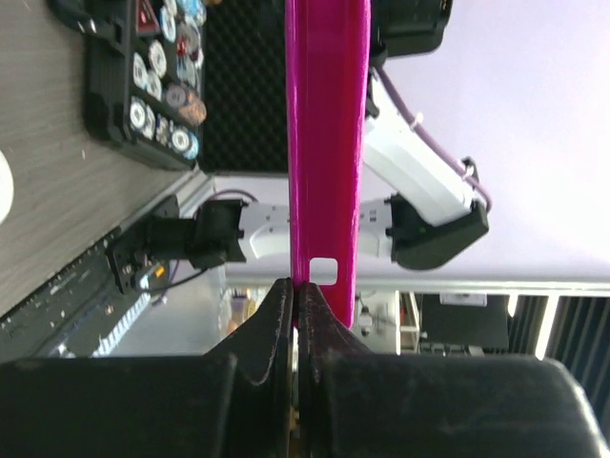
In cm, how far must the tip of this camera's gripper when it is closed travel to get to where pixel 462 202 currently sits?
34.6

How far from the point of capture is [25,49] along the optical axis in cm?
36.6

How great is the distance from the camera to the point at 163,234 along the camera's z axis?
569 millimetres

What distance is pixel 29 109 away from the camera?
0.37 meters

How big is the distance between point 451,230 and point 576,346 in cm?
344.5

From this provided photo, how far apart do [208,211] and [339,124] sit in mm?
465

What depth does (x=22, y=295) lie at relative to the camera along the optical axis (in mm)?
360

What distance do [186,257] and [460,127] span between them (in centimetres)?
58.0

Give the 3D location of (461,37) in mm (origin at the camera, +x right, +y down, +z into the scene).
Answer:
(289, -352, 759)

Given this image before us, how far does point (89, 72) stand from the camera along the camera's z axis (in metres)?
0.45

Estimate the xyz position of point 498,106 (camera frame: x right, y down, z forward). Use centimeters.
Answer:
(37.0, -23.5, 79.1)

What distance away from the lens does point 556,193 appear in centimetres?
83.8

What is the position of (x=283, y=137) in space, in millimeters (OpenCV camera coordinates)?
(-36, -151, 683)

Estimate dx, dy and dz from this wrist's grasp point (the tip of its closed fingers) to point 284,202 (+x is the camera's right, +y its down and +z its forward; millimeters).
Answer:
(-40, -75, 736)

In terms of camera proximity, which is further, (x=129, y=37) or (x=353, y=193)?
(x=129, y=37)

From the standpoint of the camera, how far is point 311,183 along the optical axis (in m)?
0.12

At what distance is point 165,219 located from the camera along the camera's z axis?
1.913ft

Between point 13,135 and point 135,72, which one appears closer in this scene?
point 13,135

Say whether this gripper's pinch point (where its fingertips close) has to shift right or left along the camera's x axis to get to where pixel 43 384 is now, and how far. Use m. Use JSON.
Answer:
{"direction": "left", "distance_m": 0.016}

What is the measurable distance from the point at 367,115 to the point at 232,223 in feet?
0.85

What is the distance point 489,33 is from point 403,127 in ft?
1.68

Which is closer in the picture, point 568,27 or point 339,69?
point 339,69

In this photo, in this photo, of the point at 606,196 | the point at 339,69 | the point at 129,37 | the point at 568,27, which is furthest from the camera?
the point at 606,196

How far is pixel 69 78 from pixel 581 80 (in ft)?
2.76

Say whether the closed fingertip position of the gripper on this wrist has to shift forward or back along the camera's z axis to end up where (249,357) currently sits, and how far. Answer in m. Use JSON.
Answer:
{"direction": "back", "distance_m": 0.074}

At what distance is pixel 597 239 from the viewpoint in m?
0.86

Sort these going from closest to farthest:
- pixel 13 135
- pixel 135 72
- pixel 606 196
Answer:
1. pixel 13 135
2. pixel 135 72
3. pixel 606 196
